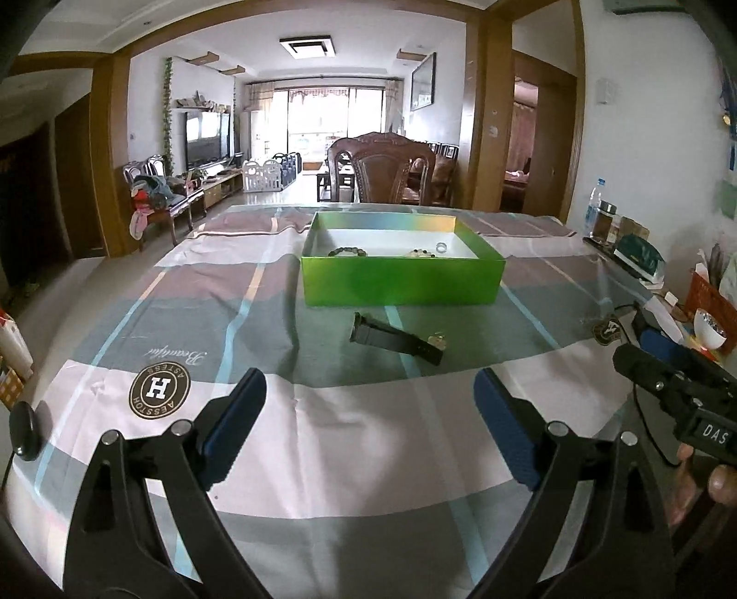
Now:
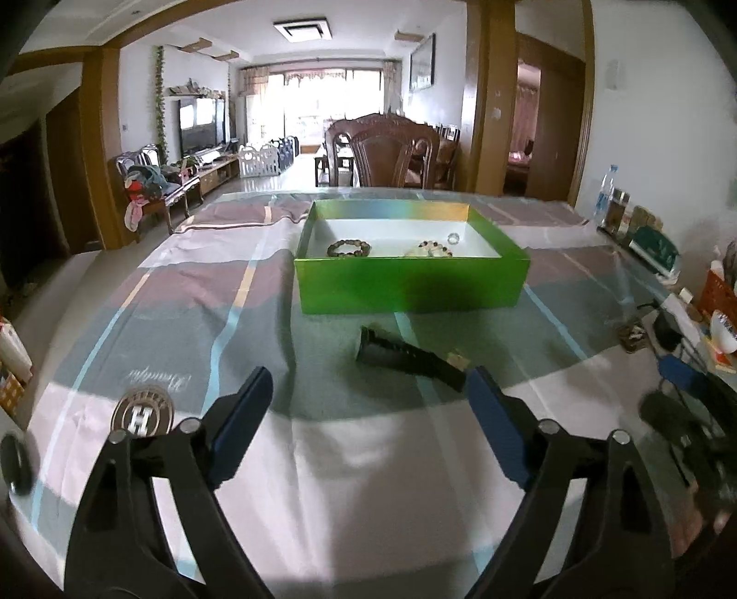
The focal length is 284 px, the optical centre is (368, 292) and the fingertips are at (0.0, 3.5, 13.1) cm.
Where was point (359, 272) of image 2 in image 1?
[356, 271]
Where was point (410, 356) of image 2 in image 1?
[396, 338]
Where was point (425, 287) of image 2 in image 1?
[413, 285]
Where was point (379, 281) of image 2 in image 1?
[373, 279]
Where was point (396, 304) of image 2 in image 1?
[387, 299]
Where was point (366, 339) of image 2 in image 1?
[359, 322]
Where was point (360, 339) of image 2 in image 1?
[354, 324]
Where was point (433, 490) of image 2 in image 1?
[413, 444]
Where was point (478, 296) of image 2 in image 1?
[460, 293]
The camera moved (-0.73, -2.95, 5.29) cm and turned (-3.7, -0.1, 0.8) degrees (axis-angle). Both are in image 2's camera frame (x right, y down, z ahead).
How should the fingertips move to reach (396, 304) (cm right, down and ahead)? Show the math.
In image 1: (387, 299)
Lens distortion: small
Without the rotation = (387, 299) rotated by (3.7, 0.1, -0.8) degrees = (387, 280)
Parallax in y = 280 - 304 = -24 px
Pixels from centre = 280 - 292 = -12 px
Depth = (focal length * move down - pixels from centre * move ahead) / parallax = (284 * (-2.95) - (-12) * 5.29) / (-24) = (-837.8 - (-63.48)) / (-24) = -774.32 / (-24) = 32.3 cm
Right of the camera = (x - centre x) * depth / focal length = (396 - 368) * 32.3 / 284 = 3.2 cm
Down from the camera = (y - centre y) * depth / focal length = (304 - 292) * 32.3 / 284 = 1.4 cm
Offset = (right, down, depth) - fingertips = (3.2, 1.4, 32.3) - (0.0, 3.5, 13.1) = (3.2, -2.1, 19.2) cm
Between the fingers? no
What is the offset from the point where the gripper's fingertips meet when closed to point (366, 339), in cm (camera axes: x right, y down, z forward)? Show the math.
In image 1: (359, 322)
Lens distortion: small
Without the rotation = (359, 322) rotated by (3.7, 0.1, -0.8) degrees = (360, 304)
Parallax in y = 304 - 339 = -35 px
Pixels from centre = 304 - 292 = 12 px
Depth = (focal length * move down - pixels from centre * move ahead) / parallax = (284 * (-2.95) - 12 * 5.29) / (-35) = (-837.8 - 63.48) / (-35) = -901.28 / (-35) = 25.8 cm
Right of the camera = (x - centre x) * depth / focal length = (366 - 368) * 25.8 / 284 = -0.2 cm
Down from the camera = (y - centre y) * depth / focal length = (339 - 292) * 25.8 / 284 = 4.3 cm
Offset = (right, down, depth) - fingertips = (-0.2, 4.3, 25.8) - (0.0, 3.5, 13.1) = (-0.2, 0.8, 12.7) cm
Between the fingers? no
